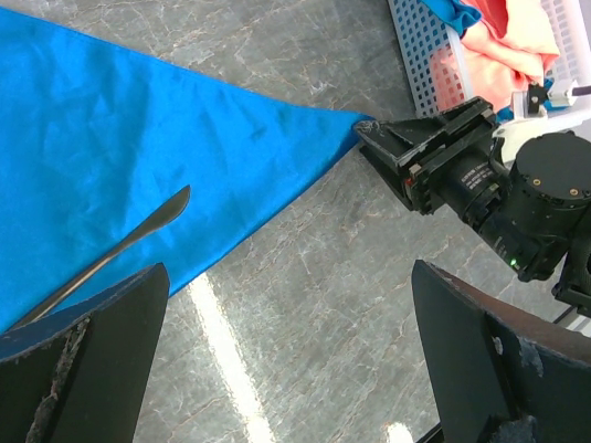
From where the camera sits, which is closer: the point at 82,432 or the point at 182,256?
the point at 82,432

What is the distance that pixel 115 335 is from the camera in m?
0.105

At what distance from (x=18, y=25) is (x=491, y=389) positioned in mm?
389

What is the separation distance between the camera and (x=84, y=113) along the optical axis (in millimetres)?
341

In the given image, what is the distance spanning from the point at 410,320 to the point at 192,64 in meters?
0.355

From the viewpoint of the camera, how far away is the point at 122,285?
0.387ft

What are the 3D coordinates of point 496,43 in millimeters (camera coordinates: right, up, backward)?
(211, 186, -449)

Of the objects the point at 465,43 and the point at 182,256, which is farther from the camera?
the point at 465,43

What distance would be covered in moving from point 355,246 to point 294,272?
0.079 m

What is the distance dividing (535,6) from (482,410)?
0.520 metres

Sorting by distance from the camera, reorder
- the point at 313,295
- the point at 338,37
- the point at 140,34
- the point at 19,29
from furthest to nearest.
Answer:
the point at 338,37 > the point at 313,295 > the point at 140,34 > the point at 19,29

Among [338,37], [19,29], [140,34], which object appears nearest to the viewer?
[19,29]

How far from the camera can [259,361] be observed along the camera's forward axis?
1.300ft

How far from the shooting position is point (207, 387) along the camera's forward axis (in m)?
0.370

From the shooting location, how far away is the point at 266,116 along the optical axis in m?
0.423

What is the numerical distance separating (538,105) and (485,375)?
389 mm

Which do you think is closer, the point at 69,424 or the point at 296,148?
the point at 69,424

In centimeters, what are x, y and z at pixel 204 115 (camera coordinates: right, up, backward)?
(-8.2, 9.6, -39.1)

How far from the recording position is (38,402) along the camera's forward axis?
0.074m

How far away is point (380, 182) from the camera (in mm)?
491

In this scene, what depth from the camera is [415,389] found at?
486 mm

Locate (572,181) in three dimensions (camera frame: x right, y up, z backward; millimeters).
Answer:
(179, 26, -278)

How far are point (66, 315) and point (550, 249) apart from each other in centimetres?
33.8
